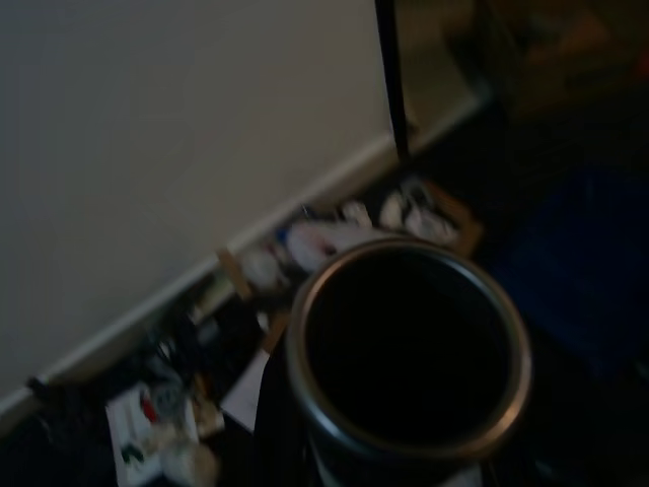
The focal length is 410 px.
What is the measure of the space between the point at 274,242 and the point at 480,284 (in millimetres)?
702

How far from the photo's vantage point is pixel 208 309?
71.2 cm

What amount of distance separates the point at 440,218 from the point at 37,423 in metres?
0.823

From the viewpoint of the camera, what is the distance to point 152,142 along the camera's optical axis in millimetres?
533

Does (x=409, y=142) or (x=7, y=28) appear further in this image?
(x=409, y=142)

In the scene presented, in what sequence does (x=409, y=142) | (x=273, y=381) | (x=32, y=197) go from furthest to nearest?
(x=409, y=142) → (x=32, y=197) → (x=273, y=381)

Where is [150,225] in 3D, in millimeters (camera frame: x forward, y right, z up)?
(620, -271, 30)

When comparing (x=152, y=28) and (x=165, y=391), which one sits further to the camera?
(x=165, y=391)

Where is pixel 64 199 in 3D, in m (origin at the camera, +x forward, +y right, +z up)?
(0.516, -0.339, 0.059)

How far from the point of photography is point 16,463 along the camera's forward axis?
703mm

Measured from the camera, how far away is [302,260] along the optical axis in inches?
27.60

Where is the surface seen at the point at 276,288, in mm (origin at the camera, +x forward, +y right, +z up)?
(722, -90, -78)

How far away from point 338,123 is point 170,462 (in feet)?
2.028

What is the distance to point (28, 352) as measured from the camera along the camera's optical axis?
650 millimetres

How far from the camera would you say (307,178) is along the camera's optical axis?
748 millimetres

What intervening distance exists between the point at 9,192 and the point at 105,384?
410 millimetres

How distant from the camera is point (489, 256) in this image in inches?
28.54

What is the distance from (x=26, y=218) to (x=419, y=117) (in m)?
0.743

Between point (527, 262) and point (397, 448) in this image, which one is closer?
point (397, 448)

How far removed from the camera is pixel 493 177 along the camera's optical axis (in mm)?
797

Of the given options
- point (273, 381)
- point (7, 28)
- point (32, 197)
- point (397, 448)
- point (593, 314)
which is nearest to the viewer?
point (397, 448)

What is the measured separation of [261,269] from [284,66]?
0.336 meters

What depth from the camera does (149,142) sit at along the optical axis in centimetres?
53.1
